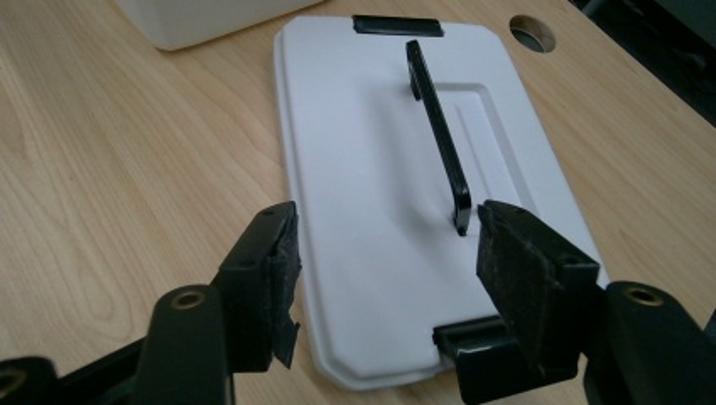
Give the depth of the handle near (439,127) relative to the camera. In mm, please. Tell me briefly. The handle near (439,127) is at a depth of 188 mm.
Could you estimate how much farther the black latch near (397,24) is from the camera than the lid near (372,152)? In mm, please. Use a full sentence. Relative to the lid near (372,152), the black latch near (397,24) is further back by 49 mm.
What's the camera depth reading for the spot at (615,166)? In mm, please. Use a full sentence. From where the picture was taken, the spot at (615,166) is about 296 mm away.
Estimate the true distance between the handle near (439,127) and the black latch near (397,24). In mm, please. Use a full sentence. The vector from the handle near (439,127) to the black latch near (397,24) has a length of 118 mm.
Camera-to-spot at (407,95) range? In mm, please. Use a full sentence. From the viewpoint of this photo, the spot at (407,95) is 239 mm away.
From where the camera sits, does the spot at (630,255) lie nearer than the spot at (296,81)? no
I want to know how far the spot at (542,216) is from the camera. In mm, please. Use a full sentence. The picture puts the spot at (542,216) at a depth of 223 mm.
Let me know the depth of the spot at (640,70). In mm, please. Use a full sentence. Relative to the camera, the spot at (640,70) sits at a depth of 359 mm.
